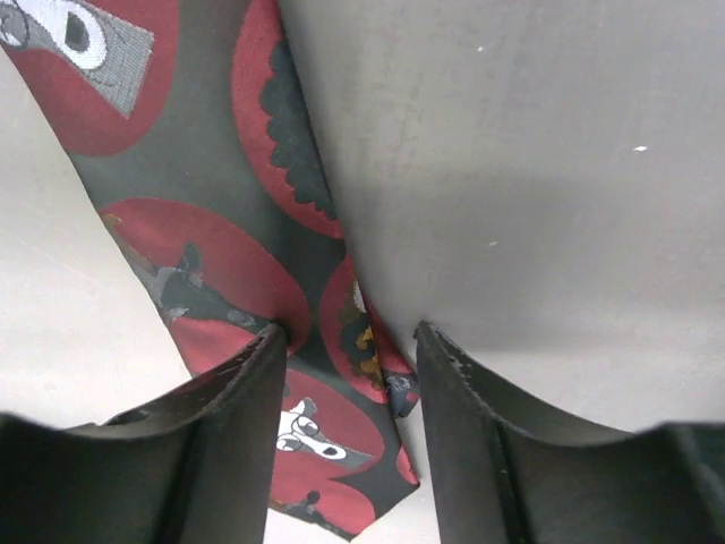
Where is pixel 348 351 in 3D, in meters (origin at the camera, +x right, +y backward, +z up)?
(-0.005, -0.150, -0.026)

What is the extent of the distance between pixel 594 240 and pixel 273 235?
0.303ft

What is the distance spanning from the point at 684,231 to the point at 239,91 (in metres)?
0.13

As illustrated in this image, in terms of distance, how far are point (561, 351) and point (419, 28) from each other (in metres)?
0.12

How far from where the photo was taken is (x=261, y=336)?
0.438 feet

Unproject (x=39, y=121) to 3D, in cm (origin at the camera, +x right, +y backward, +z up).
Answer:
(-8.2, -11.1, 3.9)

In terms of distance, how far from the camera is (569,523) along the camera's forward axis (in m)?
0.05

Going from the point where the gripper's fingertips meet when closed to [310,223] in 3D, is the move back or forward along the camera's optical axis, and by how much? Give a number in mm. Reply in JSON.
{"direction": "back", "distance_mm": 26}

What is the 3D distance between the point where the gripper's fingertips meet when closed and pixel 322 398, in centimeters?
3.3

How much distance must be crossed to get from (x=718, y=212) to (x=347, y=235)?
0.10 metres

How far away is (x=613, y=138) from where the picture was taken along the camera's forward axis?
110 mm

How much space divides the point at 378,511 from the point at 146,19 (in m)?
0.22

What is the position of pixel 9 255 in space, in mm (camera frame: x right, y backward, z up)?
(-110, -137, 6)

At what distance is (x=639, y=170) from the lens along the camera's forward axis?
0.377 feet

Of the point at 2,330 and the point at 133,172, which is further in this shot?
the point at 2,330

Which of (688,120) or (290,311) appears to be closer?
(688,120)

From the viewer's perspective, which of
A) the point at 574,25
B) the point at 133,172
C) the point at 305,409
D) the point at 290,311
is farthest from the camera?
the point at 305,409

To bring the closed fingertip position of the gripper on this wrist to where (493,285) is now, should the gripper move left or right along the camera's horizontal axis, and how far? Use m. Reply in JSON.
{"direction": "right", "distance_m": 0.045}

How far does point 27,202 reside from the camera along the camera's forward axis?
0.13 meters

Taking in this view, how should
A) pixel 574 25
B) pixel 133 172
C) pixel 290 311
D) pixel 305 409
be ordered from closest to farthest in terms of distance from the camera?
pixel 574 25
pixel 133 172
pixel 290 311
pixel 305 409

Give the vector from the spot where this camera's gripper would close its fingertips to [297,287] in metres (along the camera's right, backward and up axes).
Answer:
(-0.016, 0.013, 0.017)

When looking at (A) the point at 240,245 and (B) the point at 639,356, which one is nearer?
(A) the point at 240,245

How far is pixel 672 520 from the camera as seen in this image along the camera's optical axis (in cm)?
3.5

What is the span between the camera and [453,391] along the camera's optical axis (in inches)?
3.70

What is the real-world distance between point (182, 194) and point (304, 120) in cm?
4.0

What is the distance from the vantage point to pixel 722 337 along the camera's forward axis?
0.15 m

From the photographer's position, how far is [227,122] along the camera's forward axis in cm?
10.6
